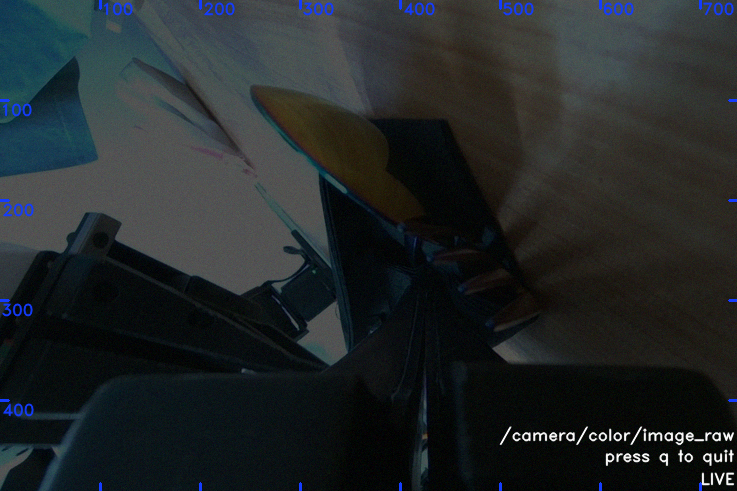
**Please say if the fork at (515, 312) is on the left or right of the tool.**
Right.

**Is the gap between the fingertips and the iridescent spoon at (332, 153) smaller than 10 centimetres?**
Yep.

